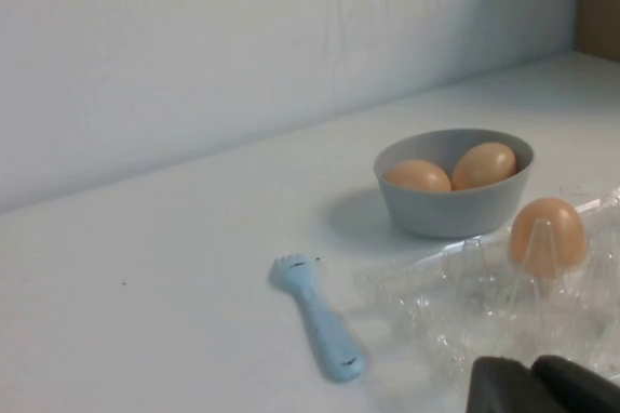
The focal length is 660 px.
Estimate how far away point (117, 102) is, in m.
0.727
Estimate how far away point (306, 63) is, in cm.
78.4
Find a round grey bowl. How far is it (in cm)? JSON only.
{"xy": [465, 213], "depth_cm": 50.1}
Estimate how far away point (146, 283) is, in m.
0.555
